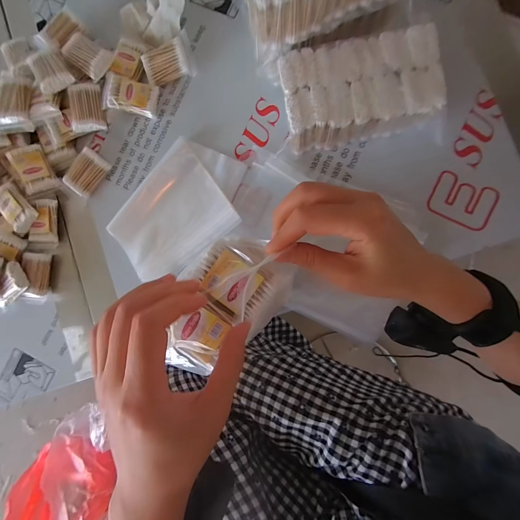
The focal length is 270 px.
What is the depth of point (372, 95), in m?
0.351
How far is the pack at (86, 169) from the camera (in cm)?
45.9
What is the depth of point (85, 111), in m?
0.435
